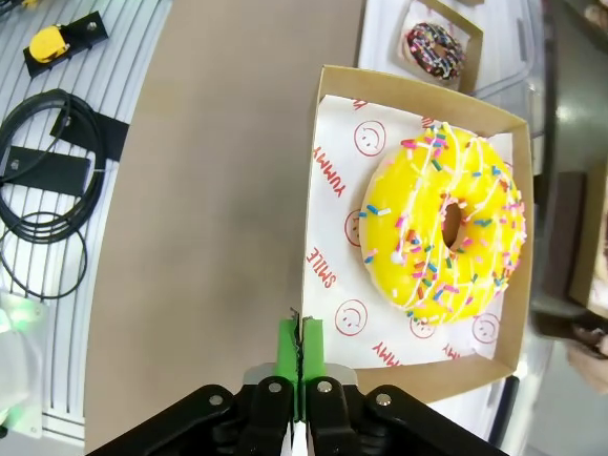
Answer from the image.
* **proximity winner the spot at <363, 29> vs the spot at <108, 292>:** spot at <108, 292>
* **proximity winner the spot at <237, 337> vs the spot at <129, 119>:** spot at <237, 337>
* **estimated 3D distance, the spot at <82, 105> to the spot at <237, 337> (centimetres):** 41.9
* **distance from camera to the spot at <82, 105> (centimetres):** 49.6
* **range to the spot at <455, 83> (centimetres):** 48.2
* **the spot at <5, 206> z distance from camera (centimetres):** 46.4
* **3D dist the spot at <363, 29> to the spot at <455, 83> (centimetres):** 14.8
